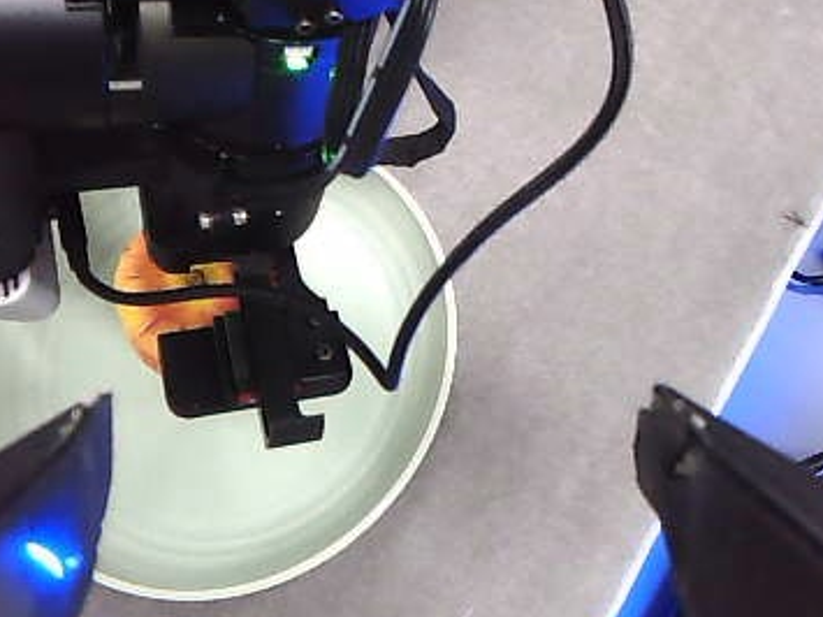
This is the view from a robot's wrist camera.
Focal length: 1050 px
Question: Give the distance from the end effector fingertips to the cream-white plate at (214, 513).
A: 23.3 inches
B: 12.0 inches
C: 6.2 inches
D: 45.3 inches
Answer: B

